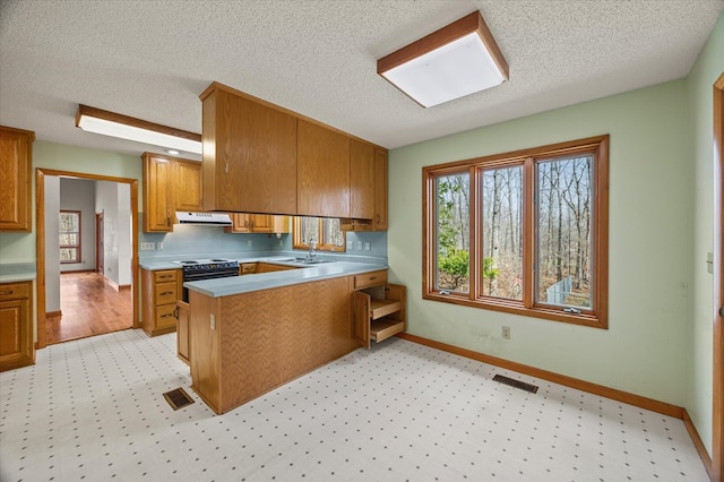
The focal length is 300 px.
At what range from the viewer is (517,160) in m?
2.83

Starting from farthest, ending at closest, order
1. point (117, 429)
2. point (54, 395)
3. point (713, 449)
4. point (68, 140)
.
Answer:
point (68, 140), point (54, 395), point (117, 429), point (713, 449)

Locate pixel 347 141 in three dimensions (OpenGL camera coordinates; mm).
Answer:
(-154, 1079, -3283)

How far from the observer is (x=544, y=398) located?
235 centimetres

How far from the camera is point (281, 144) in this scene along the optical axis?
2578 millimetres

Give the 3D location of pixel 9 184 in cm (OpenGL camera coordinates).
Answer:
(-351, 56, -300)

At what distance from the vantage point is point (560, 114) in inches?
101

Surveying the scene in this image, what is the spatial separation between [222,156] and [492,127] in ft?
8.11

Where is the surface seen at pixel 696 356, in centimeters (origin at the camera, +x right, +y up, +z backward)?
(213, -74, -192)

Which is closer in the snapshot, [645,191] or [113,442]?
[113,442]

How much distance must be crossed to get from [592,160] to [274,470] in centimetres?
320

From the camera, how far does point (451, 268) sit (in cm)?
340

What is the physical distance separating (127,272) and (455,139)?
23.9 feet

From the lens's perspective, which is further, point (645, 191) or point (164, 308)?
point (164, 308)

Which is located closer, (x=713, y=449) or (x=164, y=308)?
(x=713, y=449)

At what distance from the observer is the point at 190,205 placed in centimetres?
431

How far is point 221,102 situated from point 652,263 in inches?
131

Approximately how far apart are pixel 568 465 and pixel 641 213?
1.80 meters

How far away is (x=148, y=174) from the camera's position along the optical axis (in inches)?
155

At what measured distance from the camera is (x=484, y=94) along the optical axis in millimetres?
2314

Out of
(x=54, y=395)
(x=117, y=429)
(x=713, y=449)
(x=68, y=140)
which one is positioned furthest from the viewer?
(x=68, y=140)

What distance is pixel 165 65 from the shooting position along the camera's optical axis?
191 centimetres

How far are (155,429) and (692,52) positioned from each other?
407 cm
